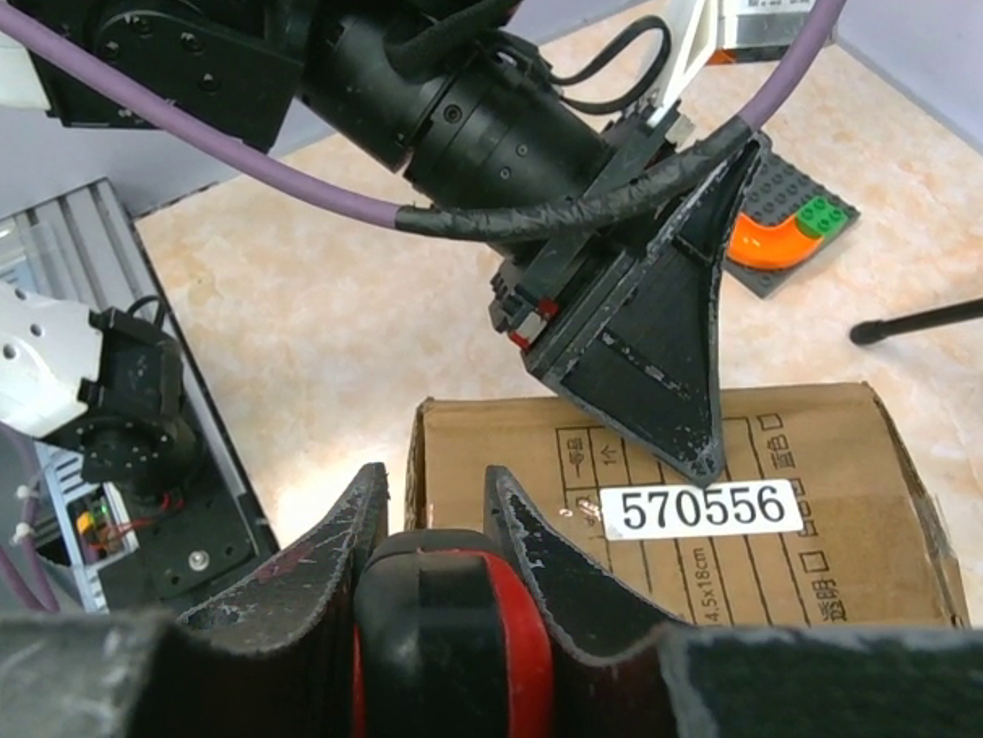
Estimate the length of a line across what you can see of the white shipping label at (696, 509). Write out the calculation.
True size ~ 7.1 cm
Edges: (601, 514), (799, 505)
Apparent size = sqrt((799 - 601)**2 + (514 - 505)**2) = 198 px
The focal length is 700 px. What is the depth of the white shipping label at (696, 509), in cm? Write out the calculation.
Depth = focal length * true size / apparent size = 700 * 7.1 / 198 = 25.1 cm
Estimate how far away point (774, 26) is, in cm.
23.0
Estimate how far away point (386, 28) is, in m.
0.225
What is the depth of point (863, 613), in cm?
23.3
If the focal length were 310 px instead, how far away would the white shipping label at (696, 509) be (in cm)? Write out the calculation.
Depth = focal length * true size / apparent size = 310 * 7.1 / 198 = 11.1 cm
